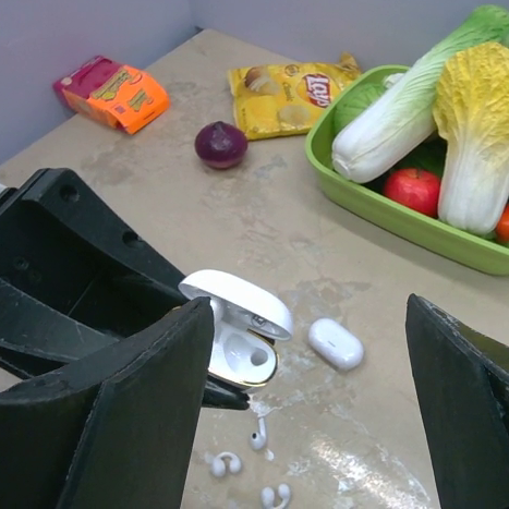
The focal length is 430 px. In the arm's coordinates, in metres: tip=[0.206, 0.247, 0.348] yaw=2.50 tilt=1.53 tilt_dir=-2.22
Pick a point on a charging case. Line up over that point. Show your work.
Charging case: at (252, 318)
Spot straight below the gripper: (311, 481)
Error right in the picture ≈ -0.025 m
Error up in the picture ≈ 0.014 m
Picture right, in the arm's axes = (cos(yaw), sin(yaw)) = (cos(2.50), sin(2.50)) = (-0.801, 0.598)
Picture up, in the arm's axes = (-sin(yaw), cos(yaw)) = (-0.598, -0.801)
Move = error right × picture right + error up × picture up = -0.025 × (-0.801, 0.598) + 0.014 × (-0.598, -0.801) = (0.012, -0.026) m
New position = tip + move = (0.206, 0.247) + (0.012, -0.026) = (0.218, 0.221) m
Distance to move = √(0.012² + (-0.026)²) = 0.029 m
Lined up before moving (within 0.02 m)? 0.029 ≥ 0.02, so no
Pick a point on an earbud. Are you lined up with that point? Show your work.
Earbud: at (218, 468)
Spot straight below the gripper: (311, 481)
Error right in the picture ≈ -0.089 m
Error up in the picture ≈ 0.009 m
Picture right, in the arm's axes = (cos(yaw), sin(yaw)) = (cos(2.50), sin(2.50)) = (-0.801, 0.598)
Picture up, in the arm's axes = (-sin(yaw), cos(yaw)) = (-0.598, -0.801)
Move = error right × picture right + error up × picture up = -0.089 × (-0.801, 0.598) + 0.009 × (-0.598, -0.801) = (0.066, -0.060) m
New position = tip + move = (0.206, 0.247) + (0.066, -0.060) = (0.272, 0.187) m
Distance to move = √(0.066² + (-0.060)²) = 0.089 m
Lined up (within 0.02 m)? 0.089 ≥ 0.02, so no
